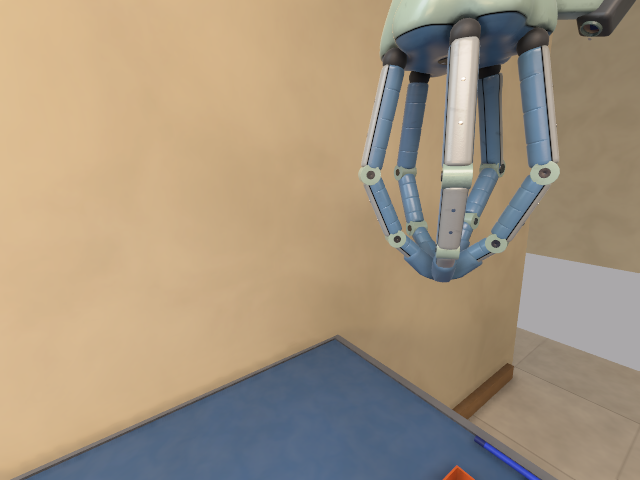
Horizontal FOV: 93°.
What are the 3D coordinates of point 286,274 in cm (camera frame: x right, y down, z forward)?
(-9.4, 9.7, 86.3)

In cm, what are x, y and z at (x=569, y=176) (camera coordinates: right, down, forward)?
(317.4, -80.8, 389.1)

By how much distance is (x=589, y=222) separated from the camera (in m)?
3.81

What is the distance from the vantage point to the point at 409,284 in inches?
47.53

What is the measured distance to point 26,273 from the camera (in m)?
0.54

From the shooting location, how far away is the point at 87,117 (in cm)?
55.5

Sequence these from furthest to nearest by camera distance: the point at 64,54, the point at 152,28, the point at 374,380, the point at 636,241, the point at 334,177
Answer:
the point at 636,241, the point at 334,177, the point at 374,380, the point at 152,28, the point at 64,54

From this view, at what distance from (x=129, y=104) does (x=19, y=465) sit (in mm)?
721

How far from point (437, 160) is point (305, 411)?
97.8 centimetres

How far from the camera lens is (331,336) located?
1007 mm

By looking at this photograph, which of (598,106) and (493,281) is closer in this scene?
(493,281)

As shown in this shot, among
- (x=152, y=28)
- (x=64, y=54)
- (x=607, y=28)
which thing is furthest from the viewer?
(x=152, y=28)

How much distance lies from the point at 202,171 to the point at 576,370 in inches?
99.93

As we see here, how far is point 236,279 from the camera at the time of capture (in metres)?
0.78

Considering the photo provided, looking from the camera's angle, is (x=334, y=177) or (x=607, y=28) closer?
(x=607, y=28)

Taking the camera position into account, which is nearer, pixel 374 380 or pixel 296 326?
pixel 374 380

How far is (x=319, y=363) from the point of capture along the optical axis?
0.82 meters

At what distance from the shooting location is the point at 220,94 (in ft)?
2.23

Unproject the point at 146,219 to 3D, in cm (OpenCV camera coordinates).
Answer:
(-36.2, -4.3, 63.7)

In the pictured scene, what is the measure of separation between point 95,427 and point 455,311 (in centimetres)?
138.3

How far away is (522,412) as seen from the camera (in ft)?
5.52

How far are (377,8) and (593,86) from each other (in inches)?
164.87

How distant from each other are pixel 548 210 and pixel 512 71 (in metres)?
3.55
